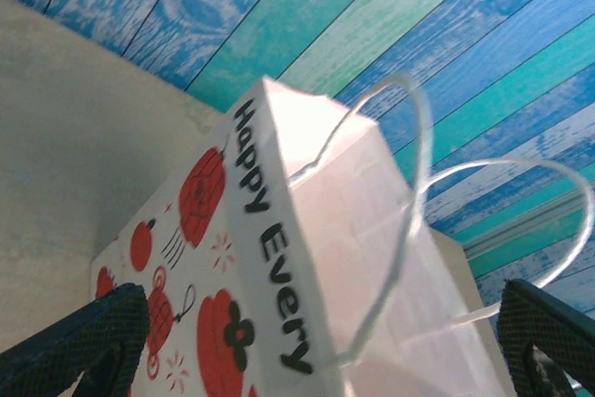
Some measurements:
Q1. how far do the fingers have to go forward to get to the bag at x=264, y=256
Use cm. Answer in a sentence.
A1. The fingertips would draw even with the bag after a forward move of 7.4cm.

Q2. The bag, left of the hand or right of it? Answer in a sentence.
A2. To line up with the bag, the gripper must shift left.

